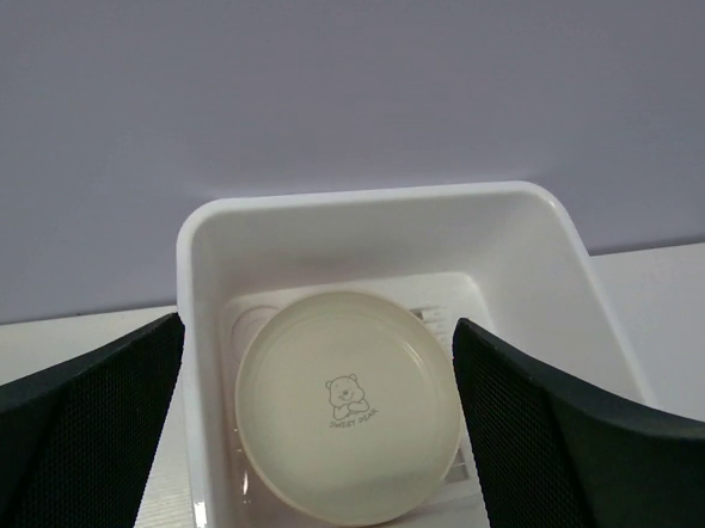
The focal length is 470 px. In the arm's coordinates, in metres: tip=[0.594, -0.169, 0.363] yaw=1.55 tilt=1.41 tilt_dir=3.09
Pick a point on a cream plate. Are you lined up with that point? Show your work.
Cream plate: pixel (348, 403)
Going straight down, the gripper lands at: (270, 452)
Gap right in the picture ≈ 0.068 m
Gap up in the picture ≈ 0.046 m
Picture right, in the arm's axes = (cos(yaw), sin(yaw)) = (cos(1.55), sin(1.55)) = (0.021, 1.000)
Picture up, in the arm's axes = (-sin(yaw), cos(yaw)) = (-1.000, 0.021)
Move = gap right · picture right + gap up · picture up = 0.068 · (0.021, 1.000) + 0.046 · (-1.000, 0.021) = (-0.045, 0.069) m
New position = tip + move = (0.594, -0.169) + (-0.045, 0.069) = (0.549, -0.100) m
Length of the move = √((-0.045)² + 0.069²) = 0.082 m
Lined up (within 0.02 m)? 0.082 ≥ 0.02, so no
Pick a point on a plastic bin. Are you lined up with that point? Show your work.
Plastic bin: pixel (491, 253)
Going straight down, the gripper lands at: (270, 452)
Gap right in the picture ≈ 0.224 m
Gap up in the picture ≈ 0.211 m
Picture right, in the arm's axes = (cos(yaw), sin(yaw)) = (cos(1.55), sin(1.55)) = (0.021, 1.000)
Picture up, in the arm's axes = (-sin(yaw), cos(yaw)) = (-1.000, 0.021)
Move = gap right · picture right + gap up · picture up = 0.224 · (0.021, 1.000) + 0.211 · (-1.000, 0.021) = (-0.206, 0.228) m
New position = tip + move = (0.594, -0.169) + (-0.206, 0.228) = (0.388, 0.059) m
Length of the move = √((-0.206)² + 0.228²) = 0.307 m
Lined up (within 0.02 m)? 0.307 ≥ 0.02, so no
